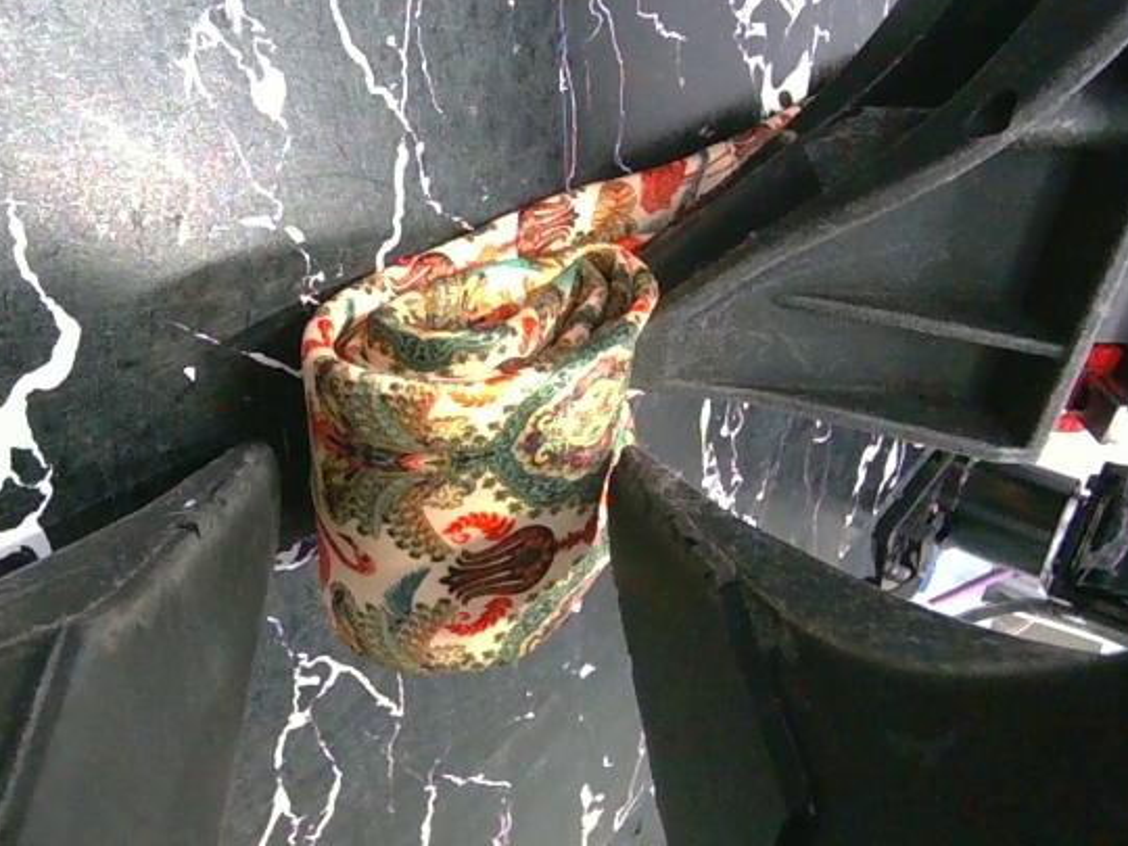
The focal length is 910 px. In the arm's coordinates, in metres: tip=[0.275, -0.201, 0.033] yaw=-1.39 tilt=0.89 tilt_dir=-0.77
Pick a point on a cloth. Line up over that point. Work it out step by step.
Cloth: pixel (471, 349)
Where the gripper would land: (436, 460)
Gap right in the image ~ 0.005 m
Gap up in the image ~ 0.019 m
Image right, in the arm's axes = (cos(yaw), sin(yaw)) = (cos(-1.39), sin(-1.39)) = (0.180, -0.984)
Image up, in the arm's axes = (-sin(yaw), cos(yaw)) = (0.984, 0.180)
Move = gap right * image right + gap up * image up = 0.005 * (0.180, -0.984) + 0.019 * (0.984, 0.180) = (0.020, -0.002) m
New position = tip + move = (0.275, -0.201) + (0.020, -0.002) = (0.295, -0.203) m
Distance to move = sqrt(0.020**2 + (-0.002)**2) = 0.02010 m
Already lined up (within 0.02 m)? 0.02010 >= 0.02, so no
